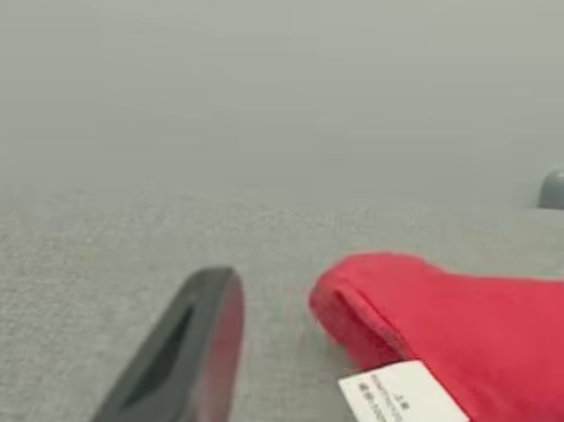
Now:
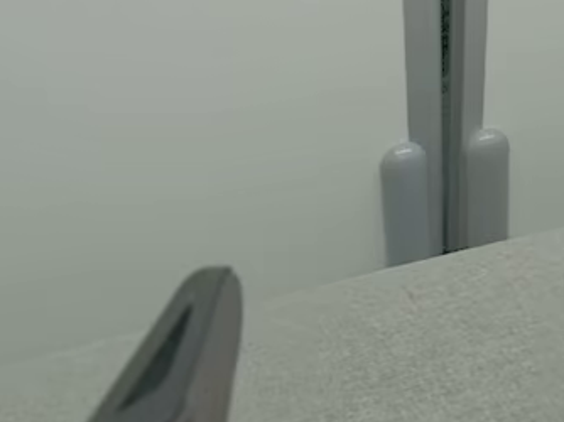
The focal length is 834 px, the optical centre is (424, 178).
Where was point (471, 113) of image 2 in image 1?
out of view
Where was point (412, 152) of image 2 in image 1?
out of view
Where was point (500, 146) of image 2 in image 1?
out of view
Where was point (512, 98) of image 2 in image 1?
out of view
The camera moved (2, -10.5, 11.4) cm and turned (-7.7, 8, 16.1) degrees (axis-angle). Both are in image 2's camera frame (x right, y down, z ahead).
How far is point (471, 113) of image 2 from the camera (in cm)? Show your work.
Same point in image 1: out of view, so can't triangulate
Depth ≈ 68.0 cm
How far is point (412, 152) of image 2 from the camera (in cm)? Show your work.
Same point in image 1: out of view, so can't triangulate
Depth ≈ 67.1 cm
